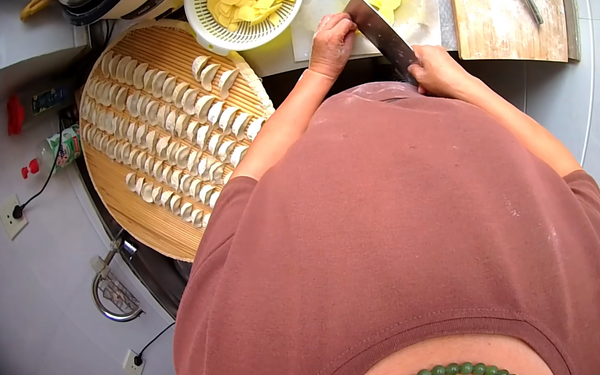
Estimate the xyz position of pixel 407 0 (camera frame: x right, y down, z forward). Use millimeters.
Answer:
(187, -353, 366)

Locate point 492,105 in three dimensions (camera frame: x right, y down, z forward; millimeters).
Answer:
(251, -109, 263)

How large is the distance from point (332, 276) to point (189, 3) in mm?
472

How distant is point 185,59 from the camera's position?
442 millimetres

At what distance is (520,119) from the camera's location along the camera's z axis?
0.245 meters

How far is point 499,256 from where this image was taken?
0.118 m

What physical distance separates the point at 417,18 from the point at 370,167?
394 millimetres

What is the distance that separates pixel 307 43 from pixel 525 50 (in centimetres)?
48.4

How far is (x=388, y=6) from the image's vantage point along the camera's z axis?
37.3 centimetres

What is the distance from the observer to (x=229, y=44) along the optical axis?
0.403 meters

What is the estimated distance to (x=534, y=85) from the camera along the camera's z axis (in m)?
0.520

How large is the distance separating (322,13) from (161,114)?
38.4 centimetres

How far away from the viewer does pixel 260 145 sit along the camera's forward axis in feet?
1.189

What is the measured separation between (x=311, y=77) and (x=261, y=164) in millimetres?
177

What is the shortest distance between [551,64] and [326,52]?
2.245 feet

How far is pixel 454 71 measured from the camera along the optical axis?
28.9 cm

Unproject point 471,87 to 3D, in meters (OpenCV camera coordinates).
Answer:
(0.228, -0.136, 0.279)

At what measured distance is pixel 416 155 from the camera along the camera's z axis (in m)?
0.182
